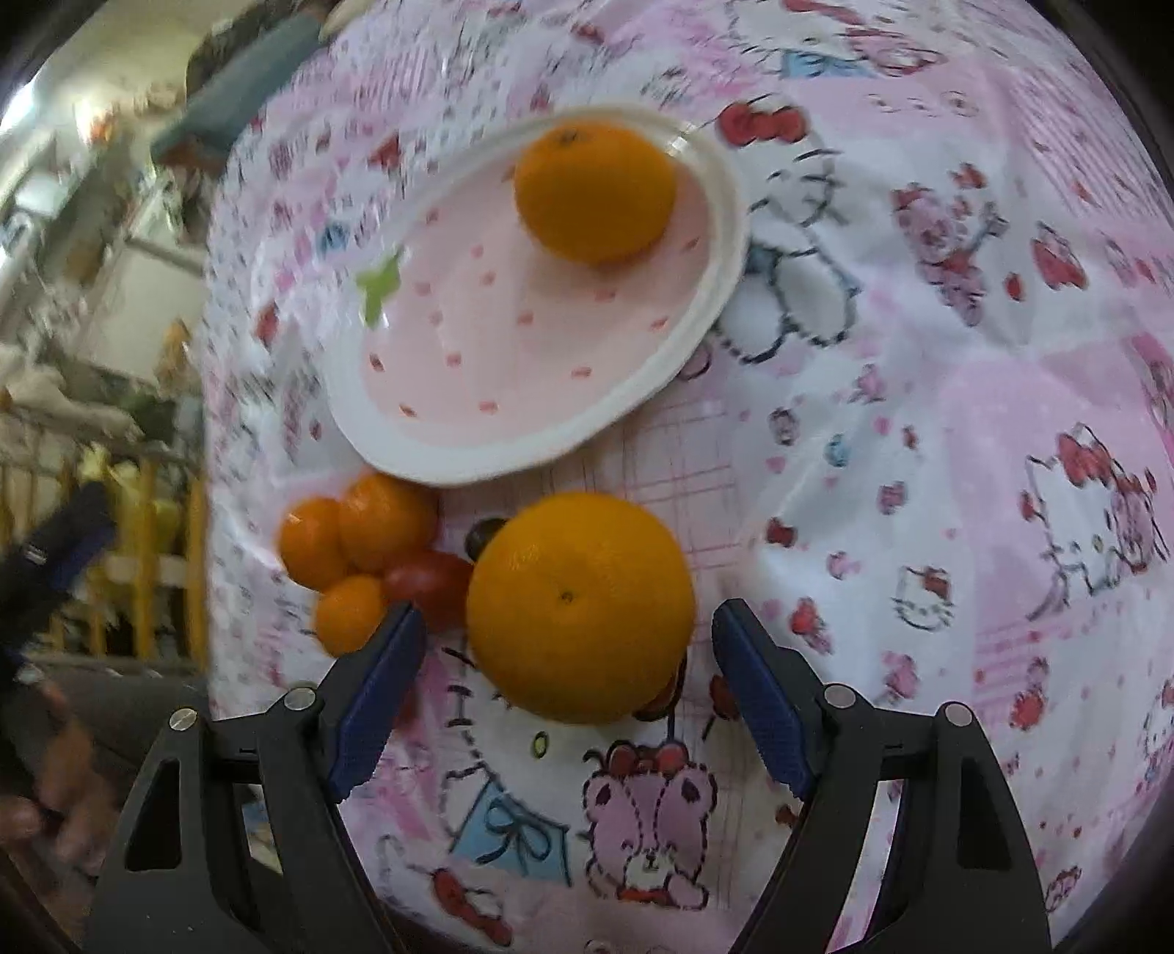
the large orange located at (580, 607) is the destination; in depth from the camera, the plate located at (499, 352) goes closer
The way the large orange located at (580, 607) must go, vertically in the frame, to land at the plate located at (499, 352) is up.
The small orange located at (593, 187) is the target; the vertical direction the large orange located at (580, 607) needs to travel in the image is up.
